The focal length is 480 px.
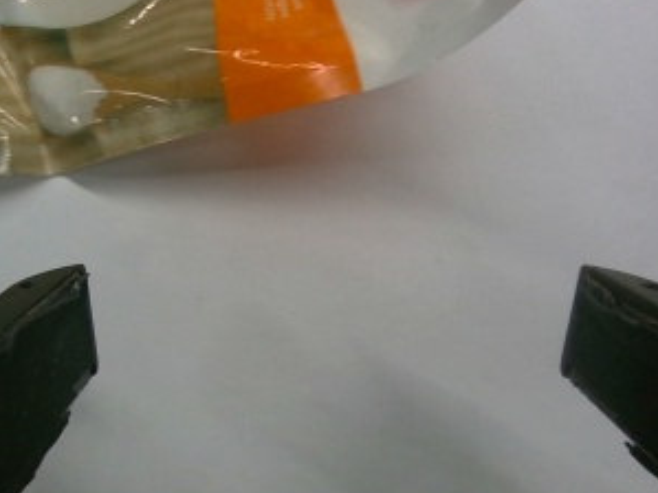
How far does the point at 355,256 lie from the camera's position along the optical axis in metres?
0.155

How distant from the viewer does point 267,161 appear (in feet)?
0.544

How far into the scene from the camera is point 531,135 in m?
0.192

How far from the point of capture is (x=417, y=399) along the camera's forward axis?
5.43 inches

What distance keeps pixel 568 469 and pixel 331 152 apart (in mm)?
121

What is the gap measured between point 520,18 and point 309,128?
119 millimetres

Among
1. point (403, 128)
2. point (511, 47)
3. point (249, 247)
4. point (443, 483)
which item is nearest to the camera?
point (443, 483)

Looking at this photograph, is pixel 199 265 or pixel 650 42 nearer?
pixel 199 265

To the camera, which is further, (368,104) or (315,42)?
(368,104)

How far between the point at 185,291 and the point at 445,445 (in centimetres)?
8.5

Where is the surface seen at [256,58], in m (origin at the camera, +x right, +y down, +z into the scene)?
(-0.021, -0.053, 0.133)

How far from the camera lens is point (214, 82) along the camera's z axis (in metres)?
0.134

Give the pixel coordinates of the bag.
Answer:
(150,64)

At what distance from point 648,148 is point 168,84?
0.598ft

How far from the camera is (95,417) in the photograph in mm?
120

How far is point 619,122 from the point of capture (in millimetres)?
202

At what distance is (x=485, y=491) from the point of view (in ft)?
0.427

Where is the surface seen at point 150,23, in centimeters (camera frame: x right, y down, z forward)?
(-5.3, -6.6, 13.8)
